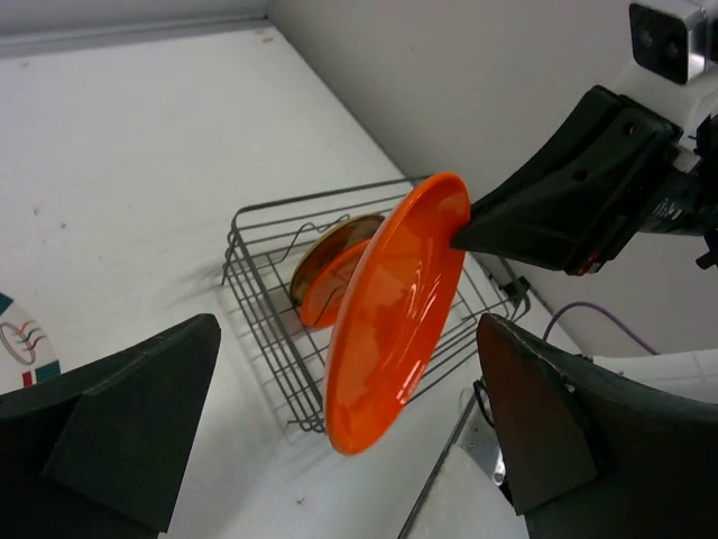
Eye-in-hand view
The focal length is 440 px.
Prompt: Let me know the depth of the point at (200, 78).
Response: 63.1 centimetres.

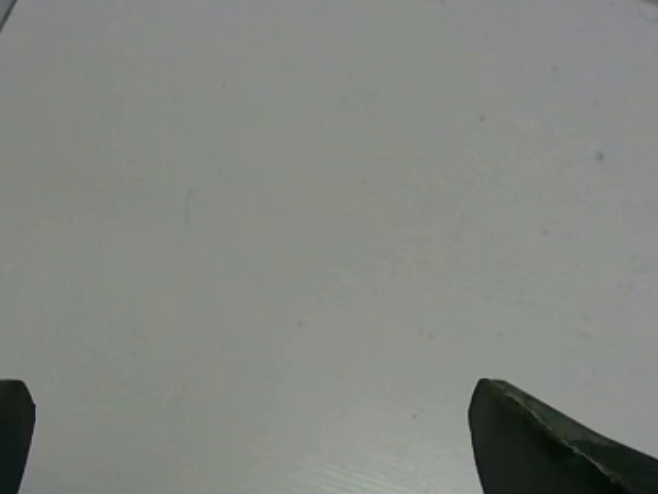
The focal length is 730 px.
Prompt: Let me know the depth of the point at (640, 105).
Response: 61.4 centimetres.

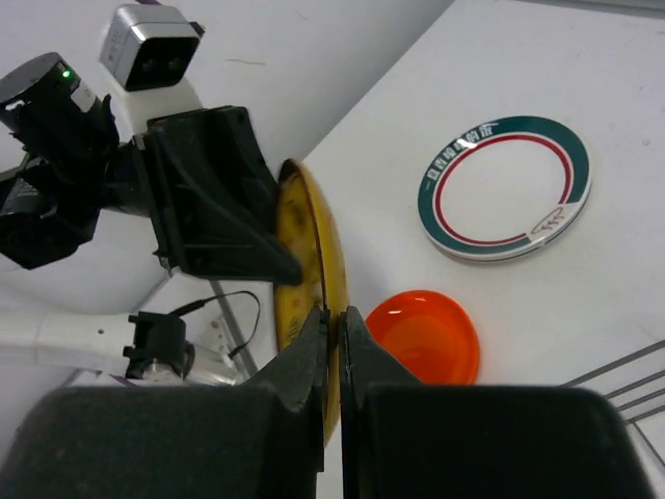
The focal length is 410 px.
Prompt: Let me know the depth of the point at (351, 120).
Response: 74.9 centimetres.

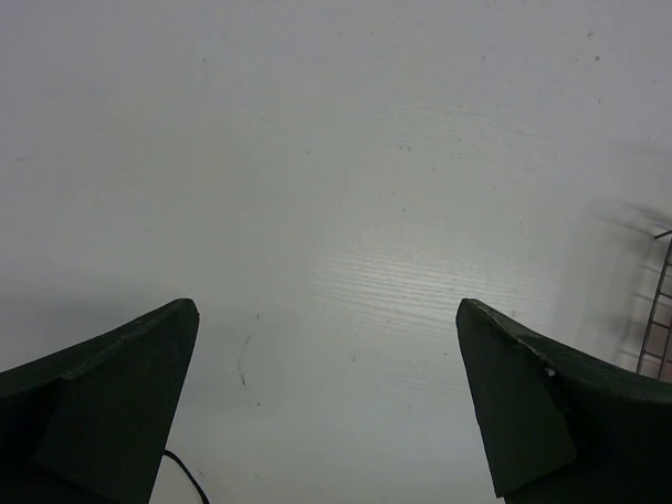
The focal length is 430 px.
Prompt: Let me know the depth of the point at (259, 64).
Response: 38.8 centimetres.

